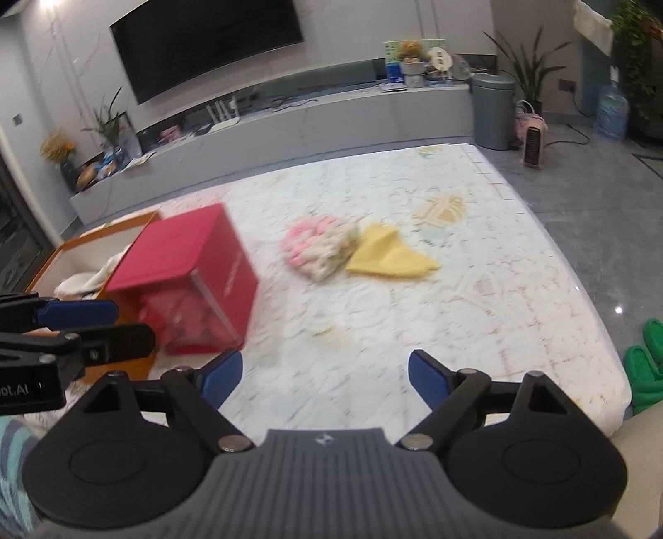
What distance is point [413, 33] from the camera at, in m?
about 1.331 m
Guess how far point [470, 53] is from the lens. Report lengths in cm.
about 136.4 cm
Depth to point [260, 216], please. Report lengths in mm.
about 505 mm
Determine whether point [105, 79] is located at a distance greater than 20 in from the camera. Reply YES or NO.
YES
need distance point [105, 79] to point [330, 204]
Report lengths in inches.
about 89.3 in
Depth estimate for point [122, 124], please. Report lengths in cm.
about 167.7 cm
